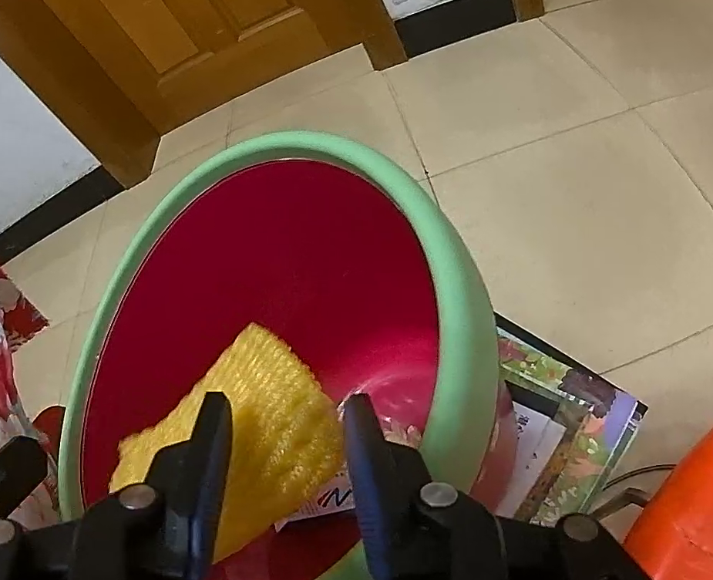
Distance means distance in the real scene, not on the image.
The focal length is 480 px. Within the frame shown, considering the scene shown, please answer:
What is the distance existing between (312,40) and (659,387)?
130.7 cm

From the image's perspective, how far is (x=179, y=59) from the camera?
1.300 m

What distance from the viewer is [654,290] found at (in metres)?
0.662

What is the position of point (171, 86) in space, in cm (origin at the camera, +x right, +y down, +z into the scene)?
(-58.8, -67.0, 136.4)

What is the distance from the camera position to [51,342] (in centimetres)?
115.9

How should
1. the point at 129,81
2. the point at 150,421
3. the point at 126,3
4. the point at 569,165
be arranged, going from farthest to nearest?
the point at 129,81 > the point at 126,3 > the point at 569,165 > the point at 150,421

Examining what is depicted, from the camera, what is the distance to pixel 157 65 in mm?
1300

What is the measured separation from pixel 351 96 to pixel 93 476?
3.851 feet

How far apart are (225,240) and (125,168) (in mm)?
1298

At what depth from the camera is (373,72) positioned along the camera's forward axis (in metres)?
1.234

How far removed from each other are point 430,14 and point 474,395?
48.85 inches

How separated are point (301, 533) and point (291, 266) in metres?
0.203

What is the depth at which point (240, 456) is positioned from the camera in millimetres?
129

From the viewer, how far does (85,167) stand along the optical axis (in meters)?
1.340

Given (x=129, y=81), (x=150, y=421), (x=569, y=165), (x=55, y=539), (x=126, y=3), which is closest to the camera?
(x=55, y=539)

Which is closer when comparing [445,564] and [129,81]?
[445,564]

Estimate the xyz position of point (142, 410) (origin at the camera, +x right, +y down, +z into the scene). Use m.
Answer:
(-0.141, 0.082, 0.287)

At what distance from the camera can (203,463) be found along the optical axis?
0.285ft

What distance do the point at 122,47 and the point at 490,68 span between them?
3.595 feet

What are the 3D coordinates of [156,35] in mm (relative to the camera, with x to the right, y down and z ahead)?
(-591, -793, 1214)

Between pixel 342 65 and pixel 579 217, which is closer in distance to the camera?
pixel 579 217

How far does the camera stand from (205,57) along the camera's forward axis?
1.305 m

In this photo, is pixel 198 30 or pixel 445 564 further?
pixel 198 30
